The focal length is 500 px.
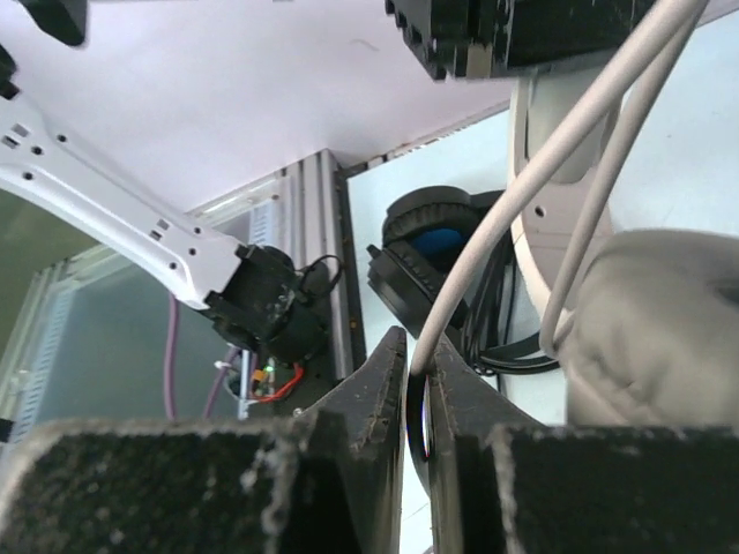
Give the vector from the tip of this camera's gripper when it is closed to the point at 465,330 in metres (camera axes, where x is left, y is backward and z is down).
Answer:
(-0.067, -0.257, 0.026)

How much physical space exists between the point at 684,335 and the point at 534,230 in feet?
0.286

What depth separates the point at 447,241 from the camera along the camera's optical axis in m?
0.479

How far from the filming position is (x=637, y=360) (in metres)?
0.082

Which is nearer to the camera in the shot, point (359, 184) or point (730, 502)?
point (730, 502)

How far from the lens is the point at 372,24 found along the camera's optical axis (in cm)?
59.7

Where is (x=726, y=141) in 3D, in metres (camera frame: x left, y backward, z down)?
(-0.347, -0.449, -0.132)

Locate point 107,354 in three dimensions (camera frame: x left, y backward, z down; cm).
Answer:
(35.7, -71.5, 10.7)

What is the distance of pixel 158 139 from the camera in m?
0.703

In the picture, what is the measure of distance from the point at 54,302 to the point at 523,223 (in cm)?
88.1

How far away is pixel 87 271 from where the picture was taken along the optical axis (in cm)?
85.6

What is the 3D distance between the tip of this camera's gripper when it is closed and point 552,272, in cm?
4.8

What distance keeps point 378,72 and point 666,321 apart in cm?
63.1

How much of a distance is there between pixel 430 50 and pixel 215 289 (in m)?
0.338

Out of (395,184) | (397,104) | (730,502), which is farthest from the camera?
(397,104)

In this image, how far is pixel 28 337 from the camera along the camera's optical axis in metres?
0.819

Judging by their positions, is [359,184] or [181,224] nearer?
[181,224]

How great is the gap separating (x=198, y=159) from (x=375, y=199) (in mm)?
281

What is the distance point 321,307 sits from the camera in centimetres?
56.7

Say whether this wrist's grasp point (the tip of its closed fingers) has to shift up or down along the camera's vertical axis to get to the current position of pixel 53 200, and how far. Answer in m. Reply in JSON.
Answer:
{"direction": "up", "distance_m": 0.072}

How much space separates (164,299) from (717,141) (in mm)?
700

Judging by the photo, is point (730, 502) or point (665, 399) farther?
point (665, 399)

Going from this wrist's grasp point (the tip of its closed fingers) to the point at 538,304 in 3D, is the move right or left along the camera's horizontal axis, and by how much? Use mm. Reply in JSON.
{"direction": "right", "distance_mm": 39}

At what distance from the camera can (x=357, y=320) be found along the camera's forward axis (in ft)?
1.805

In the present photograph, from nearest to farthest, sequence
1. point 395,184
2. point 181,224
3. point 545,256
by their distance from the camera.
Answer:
1. point 545,256
2. point 181,224
3. point 395,184

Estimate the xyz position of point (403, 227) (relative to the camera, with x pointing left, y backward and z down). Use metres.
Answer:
(-0.032, -0.451, -0.045)

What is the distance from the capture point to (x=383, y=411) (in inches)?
3.46
